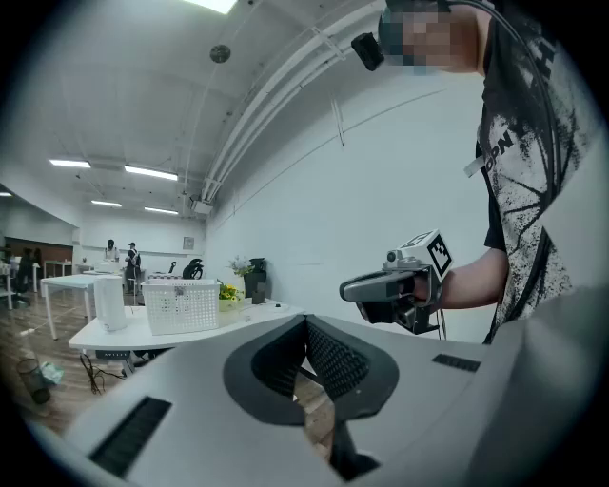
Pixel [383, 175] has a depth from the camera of 0.82 m.
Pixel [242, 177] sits 2.74 m from the camera.
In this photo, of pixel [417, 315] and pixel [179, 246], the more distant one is pixel [179, 246].
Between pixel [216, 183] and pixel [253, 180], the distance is 1.07 m.
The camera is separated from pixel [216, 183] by 2.62 m.
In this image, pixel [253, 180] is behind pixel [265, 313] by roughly 1.42 m.
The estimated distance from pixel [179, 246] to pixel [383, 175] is 7.08 m.
